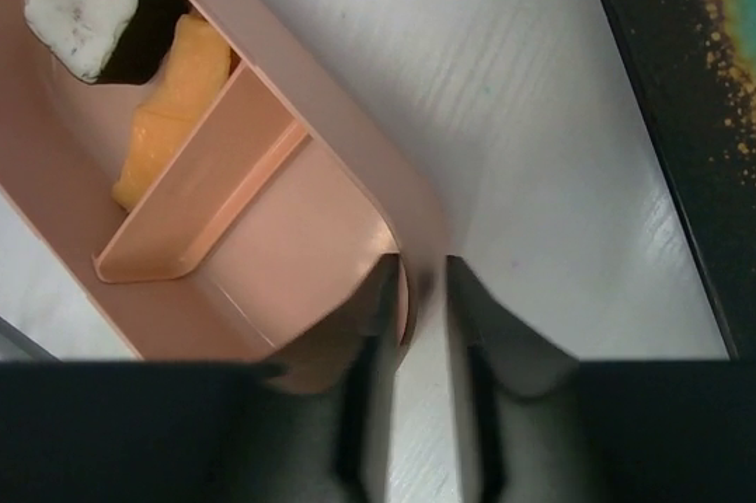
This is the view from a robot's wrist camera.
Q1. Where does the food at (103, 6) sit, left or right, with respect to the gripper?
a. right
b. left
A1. b

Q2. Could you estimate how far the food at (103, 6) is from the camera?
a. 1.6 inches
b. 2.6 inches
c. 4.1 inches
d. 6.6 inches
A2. d

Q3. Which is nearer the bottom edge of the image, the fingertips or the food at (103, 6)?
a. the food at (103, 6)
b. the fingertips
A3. b

